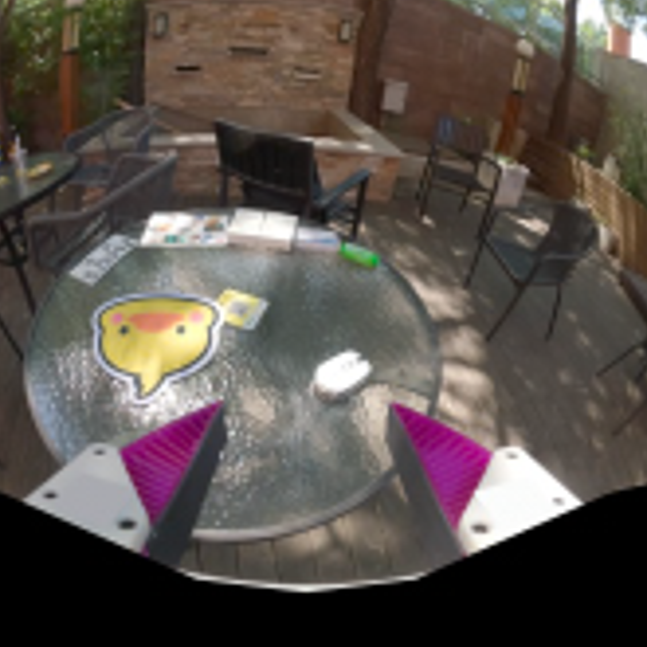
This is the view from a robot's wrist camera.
Pixel [229, 103] is how far from the camera? I need it in metres. A rough figure will do.
3.4

Please report the distance between the lens and pixel [558, 343]. I need it in metres. A rough figure will do.
1.8

Please verify whether the lens is less than 0.3 m from pixel [268, 292]. (yes/no)
no

